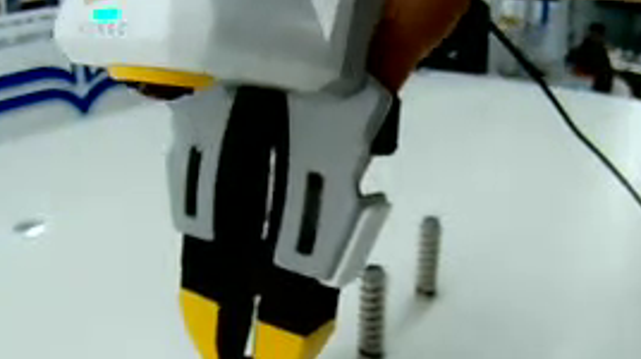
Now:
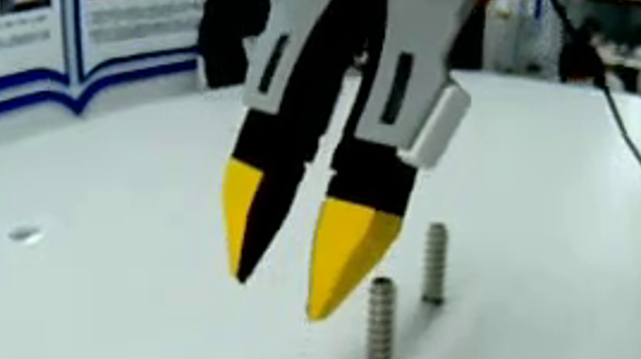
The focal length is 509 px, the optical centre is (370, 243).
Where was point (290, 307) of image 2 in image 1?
hidden
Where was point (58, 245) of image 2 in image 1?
[61, 237]
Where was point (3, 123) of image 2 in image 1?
[10, 120]
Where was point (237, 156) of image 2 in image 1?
moved
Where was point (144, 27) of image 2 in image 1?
hidden
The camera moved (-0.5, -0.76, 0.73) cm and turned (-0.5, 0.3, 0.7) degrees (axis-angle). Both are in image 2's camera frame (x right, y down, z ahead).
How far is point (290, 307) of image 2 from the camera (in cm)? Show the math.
Same point in image 1: hidden, so can't triangulate
Depth by eye ~ 34.8 cm
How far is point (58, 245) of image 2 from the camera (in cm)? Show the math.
Same point in image 1: (61, 237)
Lens distortion: too large to triangulate
Depth by eye ~ 43.0 cm
